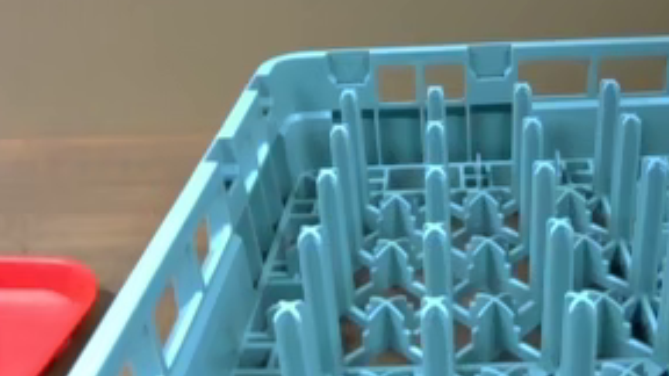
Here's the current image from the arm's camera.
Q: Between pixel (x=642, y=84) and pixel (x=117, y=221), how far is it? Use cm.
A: ~37.1cm.
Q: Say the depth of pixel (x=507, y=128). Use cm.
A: ~50.0cm.
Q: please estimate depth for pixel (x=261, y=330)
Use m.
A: ~0.406m.
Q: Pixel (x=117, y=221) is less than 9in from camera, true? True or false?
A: False.
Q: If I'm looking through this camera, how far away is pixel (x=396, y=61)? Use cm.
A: ~49.5cm.
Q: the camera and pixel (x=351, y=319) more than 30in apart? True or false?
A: False.
